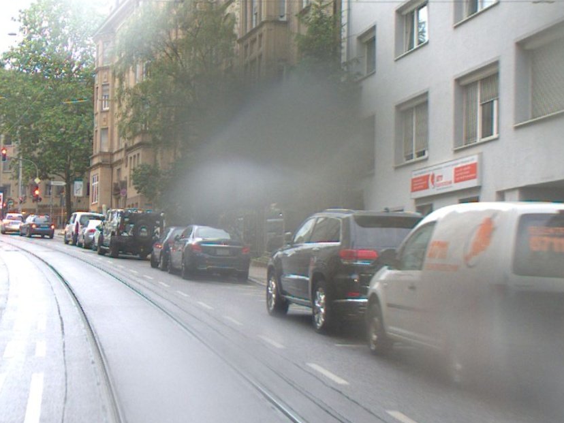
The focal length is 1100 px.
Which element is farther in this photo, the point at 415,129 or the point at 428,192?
the point at 415,129

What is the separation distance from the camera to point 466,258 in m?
11.4

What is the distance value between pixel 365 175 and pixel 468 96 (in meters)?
7.88

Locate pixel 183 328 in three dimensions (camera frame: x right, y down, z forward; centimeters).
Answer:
(-145, 165, 1617)

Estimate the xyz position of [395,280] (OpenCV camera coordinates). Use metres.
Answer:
(1.34, 0.79, 13.34)

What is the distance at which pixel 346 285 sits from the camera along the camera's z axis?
15525mm

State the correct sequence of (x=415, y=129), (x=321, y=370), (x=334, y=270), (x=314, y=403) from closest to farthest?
(x=314, y=403) → (x=321, y=370) → (x=334, y=270) → (x=415, y=129)

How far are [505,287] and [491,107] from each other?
19.8 m

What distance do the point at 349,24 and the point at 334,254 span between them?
24957 millimetres

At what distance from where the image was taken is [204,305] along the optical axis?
21.0 metres

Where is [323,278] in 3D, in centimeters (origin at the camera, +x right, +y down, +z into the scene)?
(62, 95, 1665)

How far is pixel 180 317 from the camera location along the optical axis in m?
17.6

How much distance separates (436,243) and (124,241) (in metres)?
31.7

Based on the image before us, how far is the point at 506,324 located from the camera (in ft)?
34.9

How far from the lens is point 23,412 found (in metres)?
9.07

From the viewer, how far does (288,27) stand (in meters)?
47.6

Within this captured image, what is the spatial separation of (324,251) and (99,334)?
3.59m

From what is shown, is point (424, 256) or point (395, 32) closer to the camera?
point (424, 256)

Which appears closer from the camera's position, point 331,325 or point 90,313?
point 331,325

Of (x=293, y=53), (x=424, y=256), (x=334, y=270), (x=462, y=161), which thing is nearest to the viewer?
(x=424, y=256)

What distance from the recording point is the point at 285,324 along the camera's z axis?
686 inches

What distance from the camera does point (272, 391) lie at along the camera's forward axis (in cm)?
1049

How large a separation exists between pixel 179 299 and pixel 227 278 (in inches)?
360
